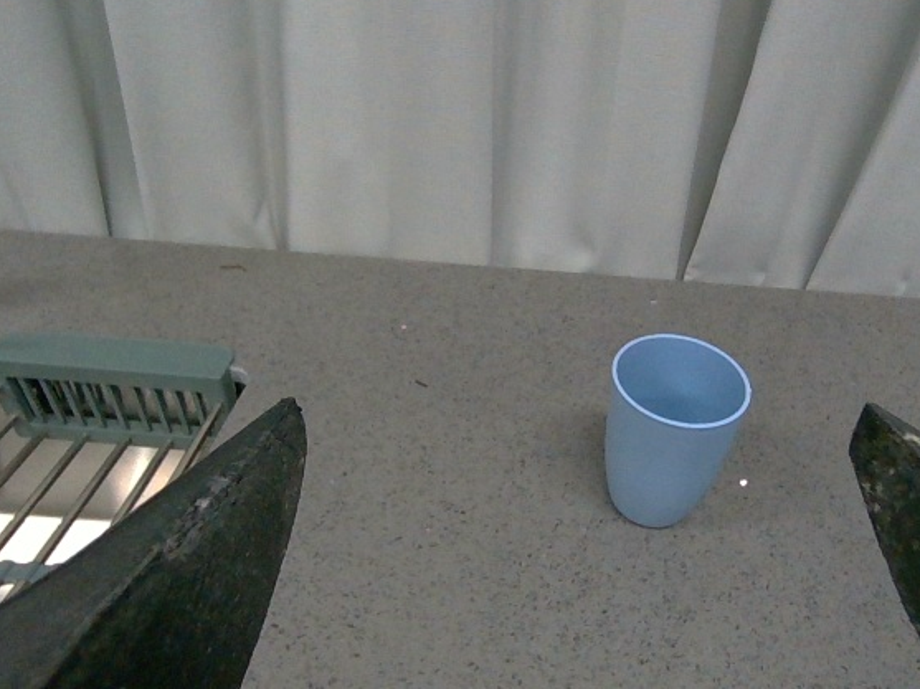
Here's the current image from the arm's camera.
the blue cup aperture needed (centimetres): 7.1
the blue cup long side (centimetres): 11.6
distance from camera to the blue cup (centimetres): 41.6
